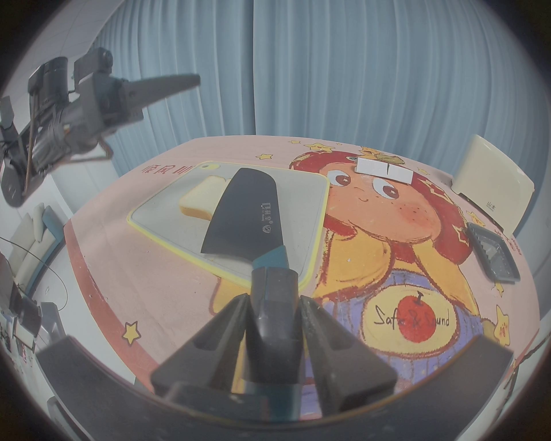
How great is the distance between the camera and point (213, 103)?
843mm

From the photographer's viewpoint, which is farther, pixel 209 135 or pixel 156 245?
pixel 209 135

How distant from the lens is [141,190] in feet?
0.737

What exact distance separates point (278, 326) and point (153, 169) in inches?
17.40

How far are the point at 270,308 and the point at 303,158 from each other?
29.6cm

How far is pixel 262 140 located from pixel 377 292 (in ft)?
1.555

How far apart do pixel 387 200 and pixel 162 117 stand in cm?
174.0

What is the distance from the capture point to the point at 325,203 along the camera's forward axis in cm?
17.1

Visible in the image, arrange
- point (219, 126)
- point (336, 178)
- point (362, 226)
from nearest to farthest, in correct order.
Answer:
point (362, 226)
point (336, 178)
point (219, 126)

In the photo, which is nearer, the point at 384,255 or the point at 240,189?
the point at 384,255

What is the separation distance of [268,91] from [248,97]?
5.34 inches

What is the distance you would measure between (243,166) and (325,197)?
6.50 inches

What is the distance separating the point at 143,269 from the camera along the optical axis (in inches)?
4.26

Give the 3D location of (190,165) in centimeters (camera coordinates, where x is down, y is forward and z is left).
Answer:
(-12.6, 29.8, 19.2)

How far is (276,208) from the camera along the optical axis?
144 millimetres

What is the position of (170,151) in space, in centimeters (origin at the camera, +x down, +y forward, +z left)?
(-23.9, 42.3, 36.2)

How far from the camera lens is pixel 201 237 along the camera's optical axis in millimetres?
138

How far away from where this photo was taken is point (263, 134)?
0.893 meters

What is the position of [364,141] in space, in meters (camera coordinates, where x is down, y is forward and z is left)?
(-0.485, 0.759, -0.541)

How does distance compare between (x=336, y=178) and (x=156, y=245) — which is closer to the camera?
(x=156, y=245)

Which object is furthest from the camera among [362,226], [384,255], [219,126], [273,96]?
[219,126]

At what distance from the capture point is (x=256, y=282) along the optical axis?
8.2 cm

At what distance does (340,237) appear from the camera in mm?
137
